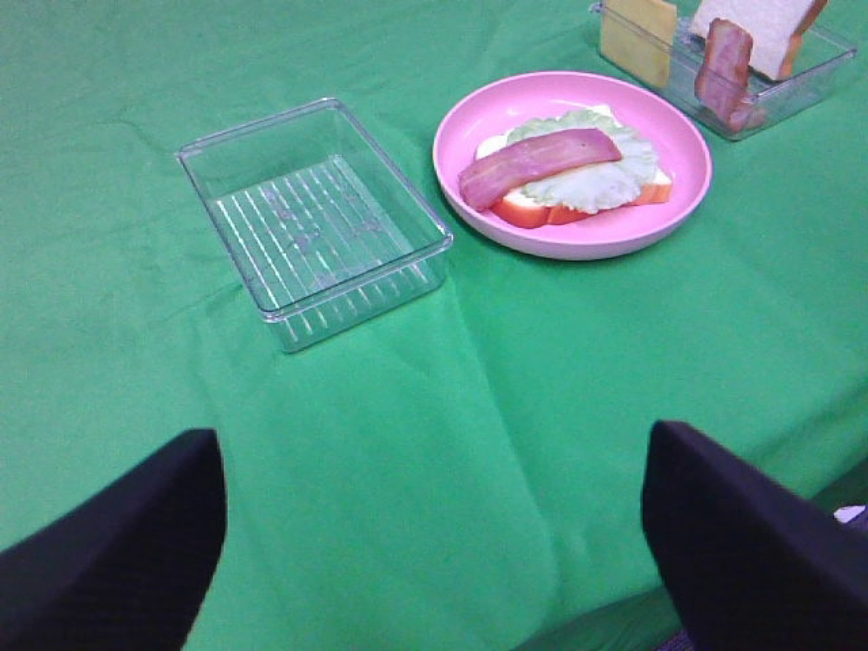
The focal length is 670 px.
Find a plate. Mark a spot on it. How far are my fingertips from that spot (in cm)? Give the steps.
Where the fingertips would meet: at (430, 472), depth ≈ 12.1 cm
Plate: at (502, 105), depth ≈ 58.2 cm
Forward = object depth - fingertip depth = 58.2 - 12.1 = 46.1 cm
Right of the fingertips ≈ 6.2 cm
Down from the fingertips ≈ -19.8 cm
Straight-line distance = sqrt(forward^2 + right^2 + down^2) = sqrt(46.1^2 + 6.2^2 + (-19.8)^2) = 50.6 cm
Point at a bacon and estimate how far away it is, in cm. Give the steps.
Location: (532, 159)
Opposite edges: (459, 190), (608, 135)
Apparent size = sqrt((608 - 459)^2 + (190 - 135)^2) = 159 px
Actual size ≈ 12.4 cm
Distance from the camera = focal length * actual size / apparent size = 670 * 12.4 / 159 = 52.3 cm
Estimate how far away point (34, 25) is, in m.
0.73
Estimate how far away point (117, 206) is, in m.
0.53
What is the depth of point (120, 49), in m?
0.69
